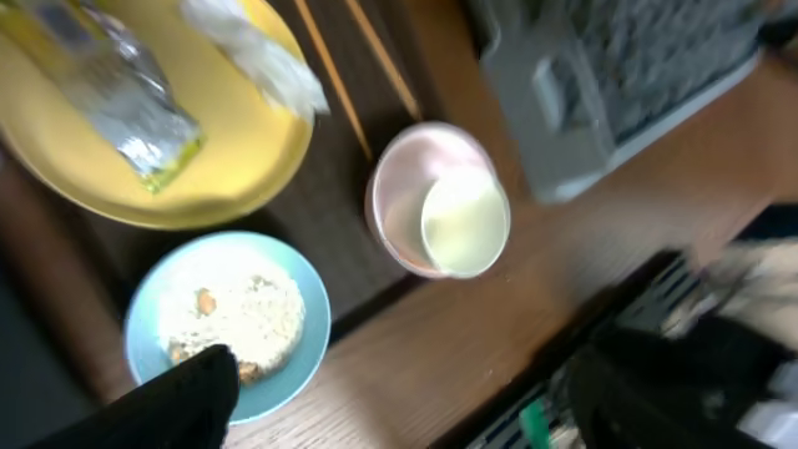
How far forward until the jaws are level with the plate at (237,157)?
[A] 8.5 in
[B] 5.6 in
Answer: [A] 8.5 in
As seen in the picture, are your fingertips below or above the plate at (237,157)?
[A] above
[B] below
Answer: [B] below
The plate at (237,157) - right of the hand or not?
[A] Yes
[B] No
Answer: [B] No
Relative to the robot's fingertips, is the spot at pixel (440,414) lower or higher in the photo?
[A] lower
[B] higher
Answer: [A] lower
